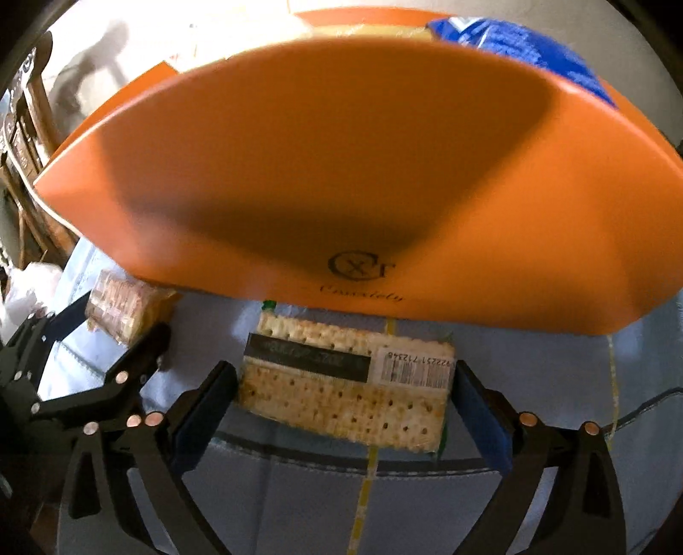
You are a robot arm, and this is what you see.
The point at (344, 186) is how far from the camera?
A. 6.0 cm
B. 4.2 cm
A.
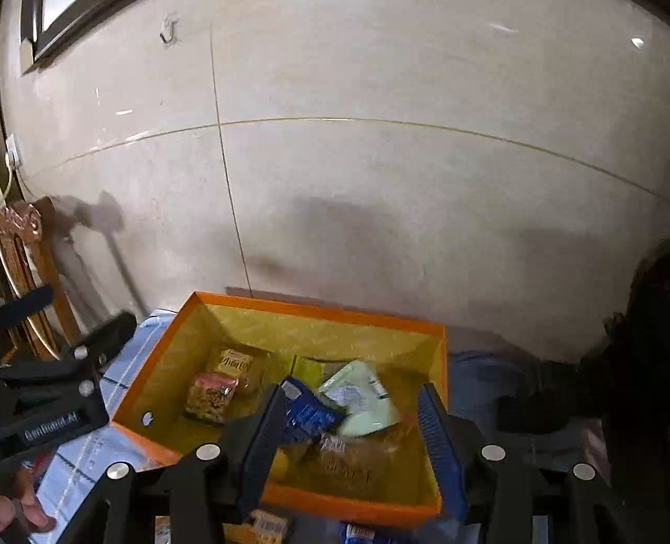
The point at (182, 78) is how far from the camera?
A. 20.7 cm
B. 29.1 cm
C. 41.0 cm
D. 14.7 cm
B.
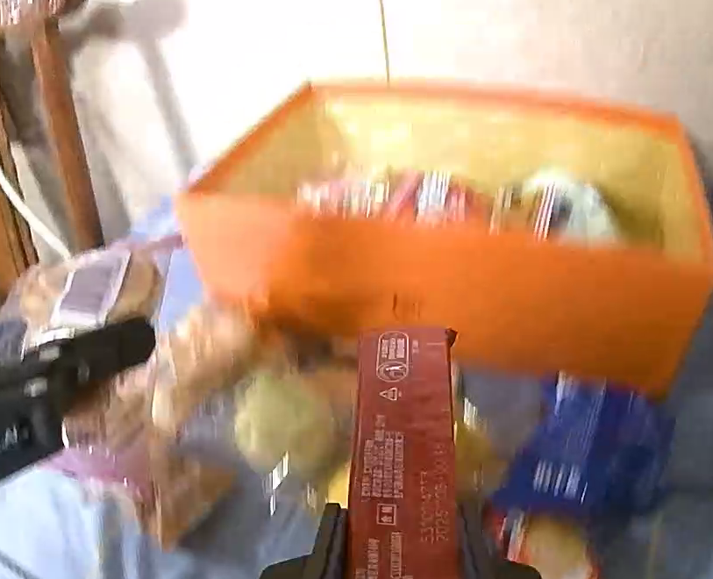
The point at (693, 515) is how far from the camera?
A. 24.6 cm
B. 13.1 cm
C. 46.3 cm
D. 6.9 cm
A.
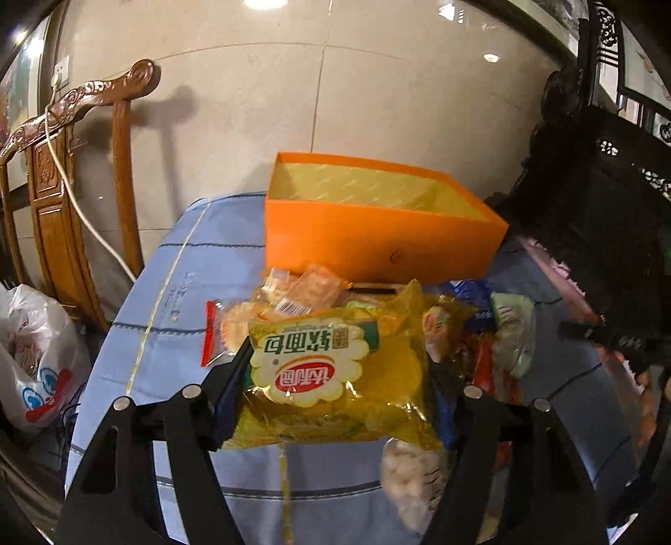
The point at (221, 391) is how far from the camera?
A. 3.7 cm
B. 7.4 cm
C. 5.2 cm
B.
